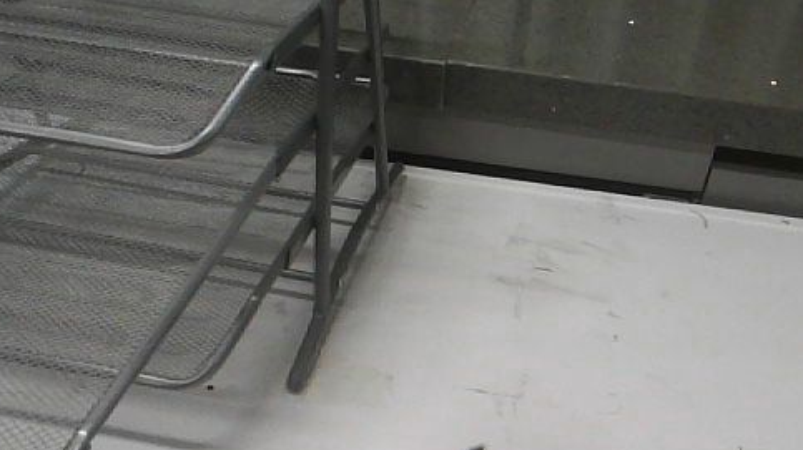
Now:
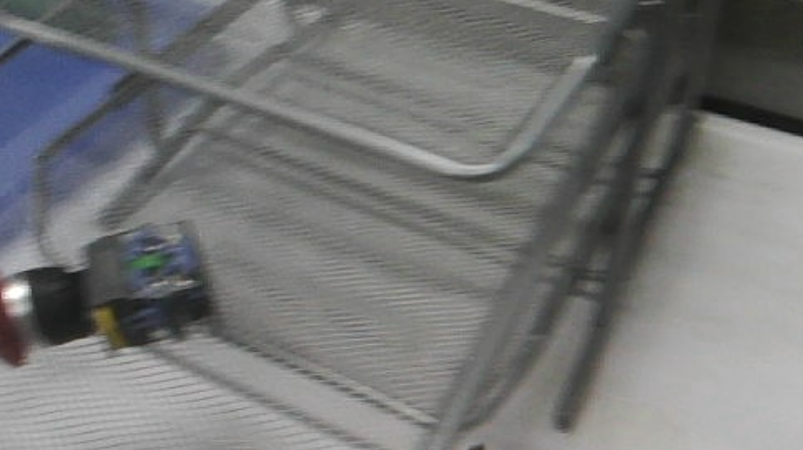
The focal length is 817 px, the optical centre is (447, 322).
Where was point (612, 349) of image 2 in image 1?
[335, 332]
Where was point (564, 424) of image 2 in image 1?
[295, 388]
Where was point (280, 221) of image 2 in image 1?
[36, 277]
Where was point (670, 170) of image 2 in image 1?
[375, 202]
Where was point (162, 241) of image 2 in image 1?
out of view
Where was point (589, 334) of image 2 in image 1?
[311, 319]
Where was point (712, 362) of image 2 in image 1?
[414, 330]
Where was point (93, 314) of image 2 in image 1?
out of view
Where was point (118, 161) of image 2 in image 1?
out of view
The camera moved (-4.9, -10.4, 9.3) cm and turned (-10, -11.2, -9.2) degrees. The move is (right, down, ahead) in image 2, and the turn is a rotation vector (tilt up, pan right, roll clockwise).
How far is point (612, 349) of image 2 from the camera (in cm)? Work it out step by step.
In image 1: (335, 332)
Lens distortion: small
Corrected for the turn = (335, 332) rotated by (10, 11.2, 9.2) degrees = (506, 183)
Parallax in y = 183 - 349 = -166 px
Pixels from centre = 183 - 322 = -139 px
Depth = (focal length * move down - pixels from centre * move ahead) / parallax = (817 * (-10.4) - (-139) * 9.3) / (-166) = (-8496.8 - (-1292.7)) / (-166) = -7204.1 / (-166) = 43.4 cm
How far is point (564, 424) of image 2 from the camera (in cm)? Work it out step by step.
In image 1: (295, 388)
Lens distortion: small
Corrected for the turn = (295, 388) rotated by (10, 11.2, 9.2) degrees = (459, 233)
Parallax in y = 233 - 424 = -191 px
Pixels from centre = 233 - 322 = -89 px
Depth = (focal length * move down - pixels from centre * move ahead) / parallax = (817 * (-10.4) - (-89) * 9.3) / (-191) = (-8496.8 - (-827.7)) / (-191) = -7669.1 / (-191) = 40.2 cm
